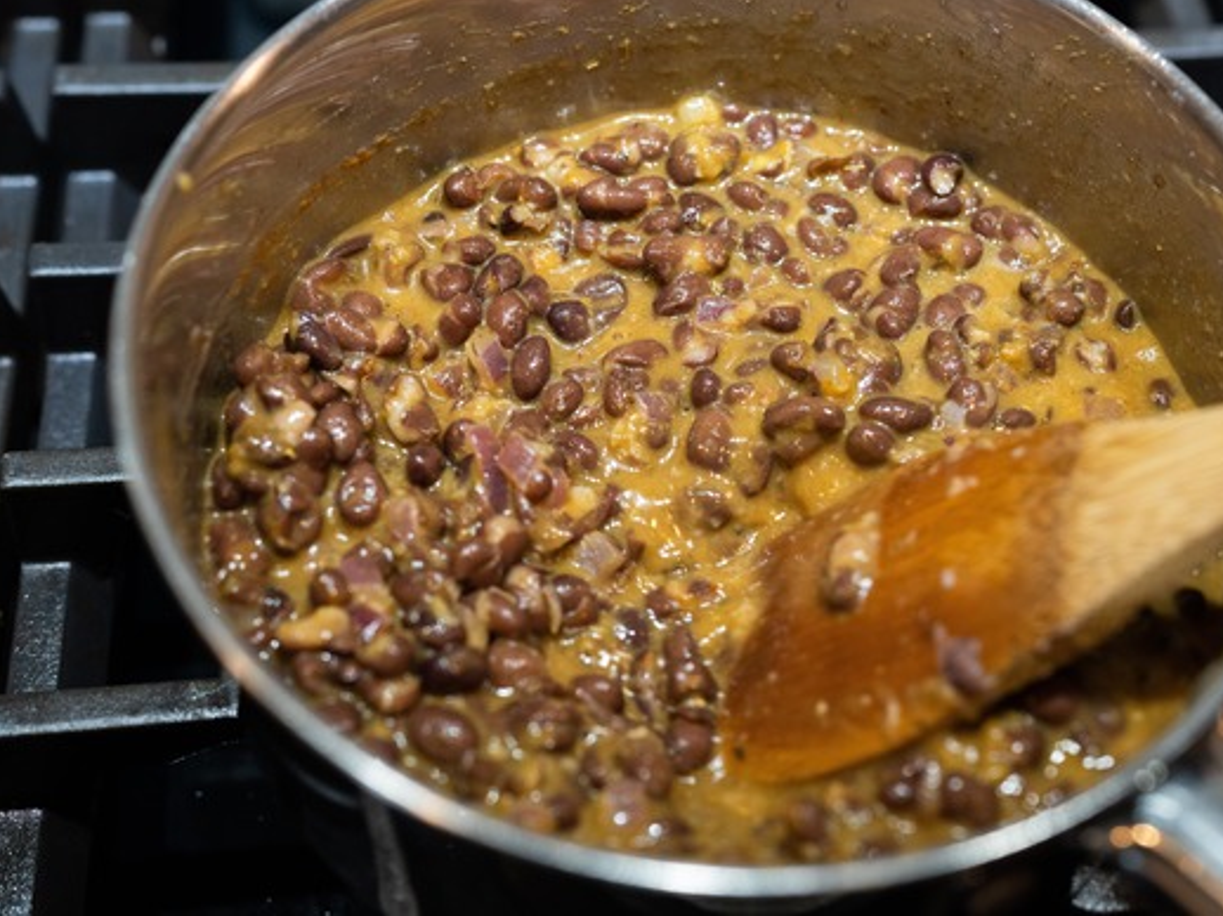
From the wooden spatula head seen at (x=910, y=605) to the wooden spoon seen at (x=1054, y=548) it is 27 millimeters.
